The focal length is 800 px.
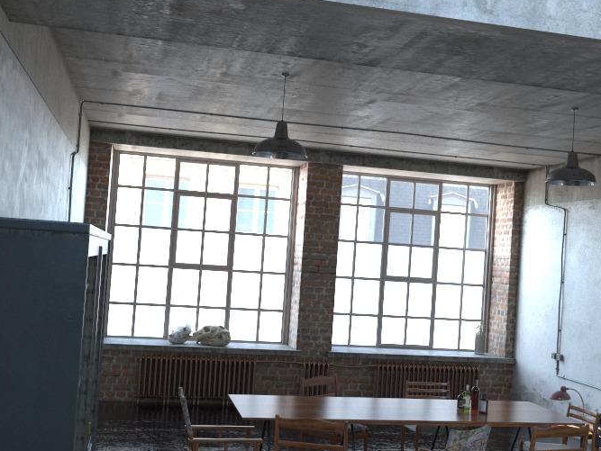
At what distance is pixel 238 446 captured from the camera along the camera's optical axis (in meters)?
9.27

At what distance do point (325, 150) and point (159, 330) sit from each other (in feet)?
12.5

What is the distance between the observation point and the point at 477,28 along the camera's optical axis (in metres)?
3.98

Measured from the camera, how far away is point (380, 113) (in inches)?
352

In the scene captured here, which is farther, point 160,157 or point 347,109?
point 160,157

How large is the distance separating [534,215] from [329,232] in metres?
3.27

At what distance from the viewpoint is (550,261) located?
1188 centimetres

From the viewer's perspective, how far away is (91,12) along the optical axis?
4200mm

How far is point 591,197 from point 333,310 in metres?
4.12

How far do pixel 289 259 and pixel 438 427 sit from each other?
226 inches

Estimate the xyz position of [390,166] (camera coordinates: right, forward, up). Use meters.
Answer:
(1.41, 12.41, 0.91)

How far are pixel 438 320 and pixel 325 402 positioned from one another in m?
6.37

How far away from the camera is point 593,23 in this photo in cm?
400

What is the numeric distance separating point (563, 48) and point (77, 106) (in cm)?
626

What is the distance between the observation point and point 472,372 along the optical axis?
12.5 m

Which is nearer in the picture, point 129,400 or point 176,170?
point 129,400

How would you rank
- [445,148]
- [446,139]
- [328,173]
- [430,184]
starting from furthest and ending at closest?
[430,184] → [328,173] → [445,148] → [446,139]

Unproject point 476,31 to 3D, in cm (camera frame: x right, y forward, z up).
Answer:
(89, 402, 99)

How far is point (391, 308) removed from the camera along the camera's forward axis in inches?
522

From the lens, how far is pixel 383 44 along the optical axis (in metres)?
4.40

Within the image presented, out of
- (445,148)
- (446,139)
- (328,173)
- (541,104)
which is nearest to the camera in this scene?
(541,104)

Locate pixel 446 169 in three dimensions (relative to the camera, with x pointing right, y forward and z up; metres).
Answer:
(2.31, 12.59, 0.88)

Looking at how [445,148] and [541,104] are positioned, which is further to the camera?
[445,148]
